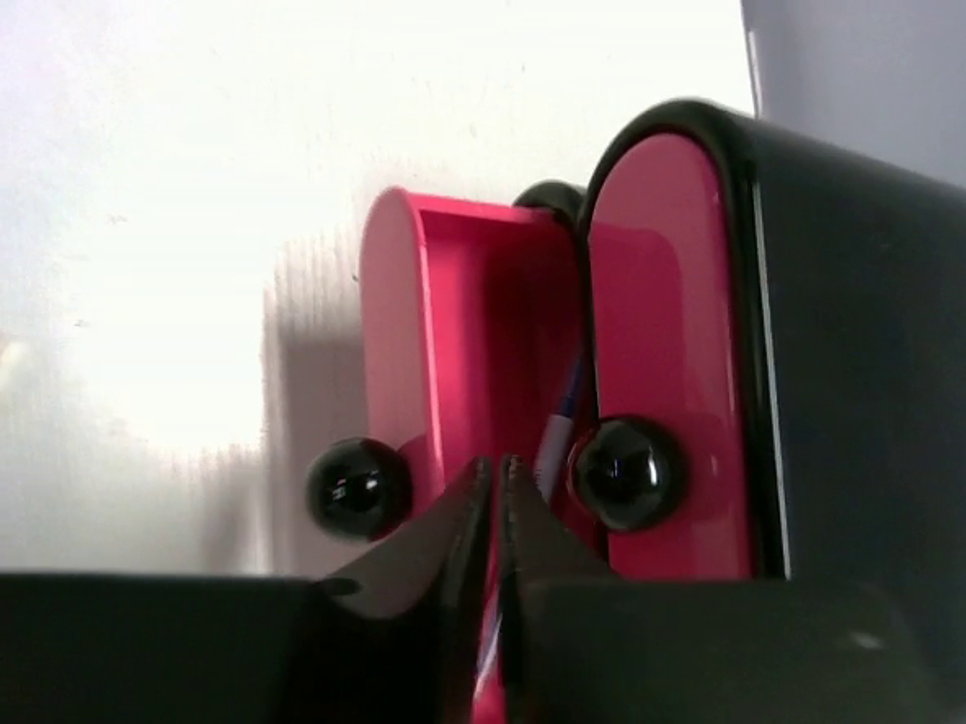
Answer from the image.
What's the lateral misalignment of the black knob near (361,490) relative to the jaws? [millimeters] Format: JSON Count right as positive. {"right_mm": -38}
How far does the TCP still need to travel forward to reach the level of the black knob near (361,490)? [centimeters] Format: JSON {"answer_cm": 1.0}
